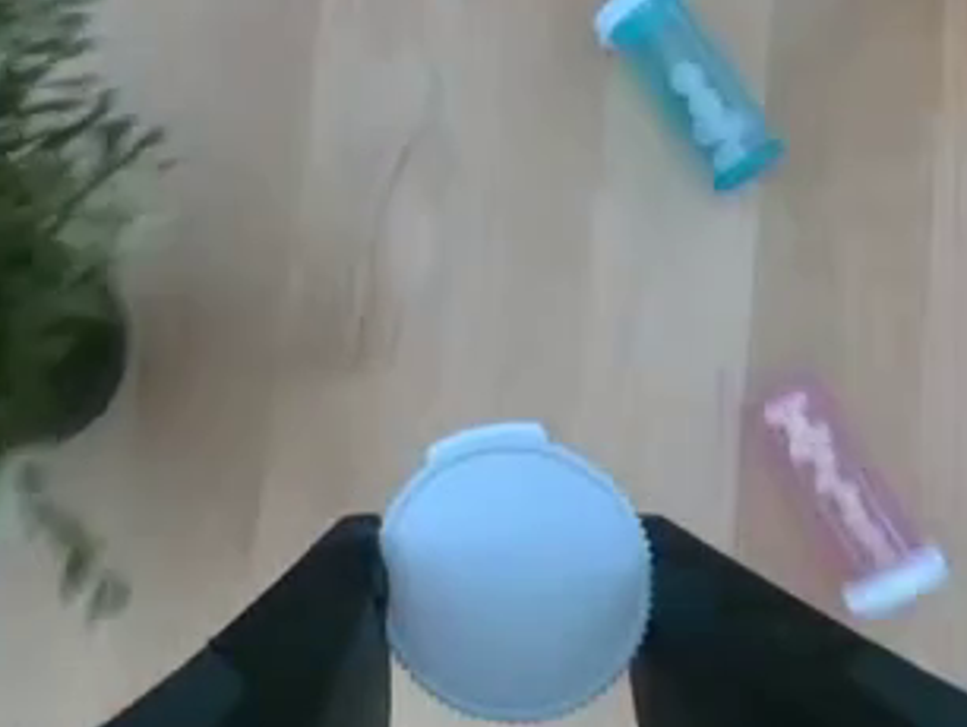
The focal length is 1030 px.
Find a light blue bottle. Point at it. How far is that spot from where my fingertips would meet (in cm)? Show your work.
Where the fingertips would meet: pixel (513, 567), depth ≈ 11.0 cm
Light blue bottle: pixel (646, 26), depth ≈ 28.7 cm
Forward = object depth - fingertip depth = 28.7 - 11.0 = 17.7 cm
Right of the fingertips ≈ 5.4 cm
Down from the fingertips ≈ -12.1 cm
Total distance = √(forward² + right² + down²) = √(17.7² + 5.4² + (-12.1)²) = 22.1 cm
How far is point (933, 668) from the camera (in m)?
0.273
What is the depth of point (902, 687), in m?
0.068
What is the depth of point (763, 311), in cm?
29.2
